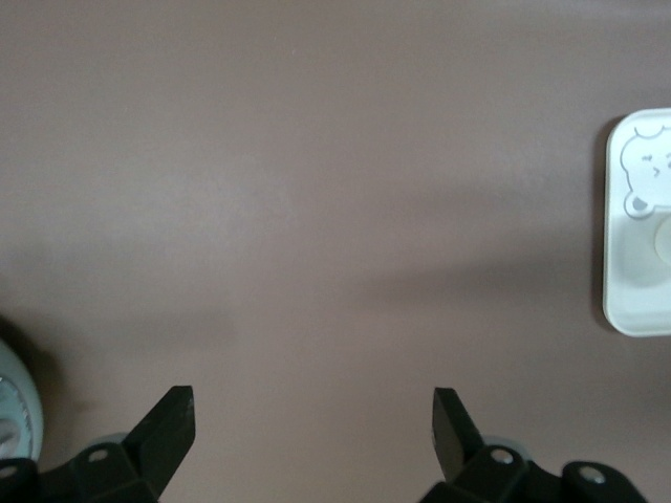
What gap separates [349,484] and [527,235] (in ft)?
1.08

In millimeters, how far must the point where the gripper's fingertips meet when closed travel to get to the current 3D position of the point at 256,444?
325

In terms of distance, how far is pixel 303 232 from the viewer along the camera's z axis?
413mm

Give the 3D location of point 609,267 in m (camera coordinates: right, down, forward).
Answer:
(0.271, 0.012, 0.403)

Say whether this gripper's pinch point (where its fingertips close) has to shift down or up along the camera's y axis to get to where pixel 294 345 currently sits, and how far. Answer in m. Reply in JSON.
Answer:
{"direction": "down", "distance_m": 0.032}

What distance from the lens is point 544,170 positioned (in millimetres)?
401

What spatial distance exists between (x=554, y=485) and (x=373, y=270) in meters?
0.32

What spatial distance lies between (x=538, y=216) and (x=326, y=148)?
0.732 ft

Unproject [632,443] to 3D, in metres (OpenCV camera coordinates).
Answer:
(0.317, 0.203, 0.436)

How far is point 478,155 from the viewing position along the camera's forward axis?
401 mm

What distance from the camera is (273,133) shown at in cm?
40.1

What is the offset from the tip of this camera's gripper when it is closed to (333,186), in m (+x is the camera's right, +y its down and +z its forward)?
(0.005, -0.132, 0.242)

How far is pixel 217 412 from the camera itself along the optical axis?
44.0cm

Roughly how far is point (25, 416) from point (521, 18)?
0.61 metres

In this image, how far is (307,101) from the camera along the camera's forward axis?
1.302ft

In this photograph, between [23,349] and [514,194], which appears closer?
[514,194]

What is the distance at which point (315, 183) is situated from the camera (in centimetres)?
40.7

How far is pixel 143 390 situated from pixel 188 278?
0.446 feet

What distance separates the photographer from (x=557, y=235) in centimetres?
40.9

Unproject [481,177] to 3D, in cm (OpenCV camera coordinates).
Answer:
(14.2, -7.8, 40.3)

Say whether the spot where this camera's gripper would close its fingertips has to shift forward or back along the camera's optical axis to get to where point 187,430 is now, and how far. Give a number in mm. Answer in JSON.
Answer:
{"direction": "back", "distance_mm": 19}

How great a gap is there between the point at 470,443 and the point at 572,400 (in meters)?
0.40

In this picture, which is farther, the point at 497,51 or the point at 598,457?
the point at 598,457

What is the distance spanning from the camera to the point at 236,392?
17.19 inches
